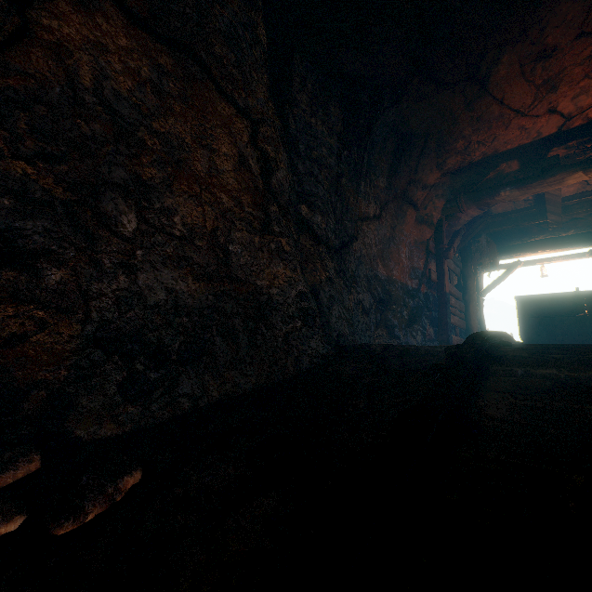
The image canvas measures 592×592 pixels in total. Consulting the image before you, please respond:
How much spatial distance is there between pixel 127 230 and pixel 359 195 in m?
3.85

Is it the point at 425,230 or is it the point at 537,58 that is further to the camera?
the point at 425,230

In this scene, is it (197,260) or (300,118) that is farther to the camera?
(300,118)

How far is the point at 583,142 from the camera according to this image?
18.5 feet

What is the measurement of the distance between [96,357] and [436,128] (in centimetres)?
629

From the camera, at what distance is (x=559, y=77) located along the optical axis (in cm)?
439

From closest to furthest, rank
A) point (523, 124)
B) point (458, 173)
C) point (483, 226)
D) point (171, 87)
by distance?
point (171, 87), point (523, 124), point (458, 173), point (483, 226)

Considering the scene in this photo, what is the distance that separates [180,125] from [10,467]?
2.76 m

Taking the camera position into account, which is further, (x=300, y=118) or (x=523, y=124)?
(x=523, y=124)

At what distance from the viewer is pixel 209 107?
2.84 m

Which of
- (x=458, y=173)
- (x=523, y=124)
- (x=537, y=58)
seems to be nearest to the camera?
(x=537, y=58)

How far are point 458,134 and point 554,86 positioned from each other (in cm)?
135

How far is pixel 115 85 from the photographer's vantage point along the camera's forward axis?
7.44 ft

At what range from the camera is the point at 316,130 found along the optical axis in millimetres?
4403

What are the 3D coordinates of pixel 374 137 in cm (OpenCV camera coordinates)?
(143, -287, 536)

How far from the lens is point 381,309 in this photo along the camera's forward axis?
624 cm

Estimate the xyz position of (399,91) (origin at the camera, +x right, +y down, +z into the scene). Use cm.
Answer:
(165, -327, 474)

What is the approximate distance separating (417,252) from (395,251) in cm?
100

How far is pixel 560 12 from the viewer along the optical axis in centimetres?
362

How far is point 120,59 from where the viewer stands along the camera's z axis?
2.29m

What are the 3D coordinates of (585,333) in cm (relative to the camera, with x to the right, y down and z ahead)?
(438, 56, 449)

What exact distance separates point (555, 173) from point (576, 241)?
5121mm

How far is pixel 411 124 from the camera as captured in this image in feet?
17.8
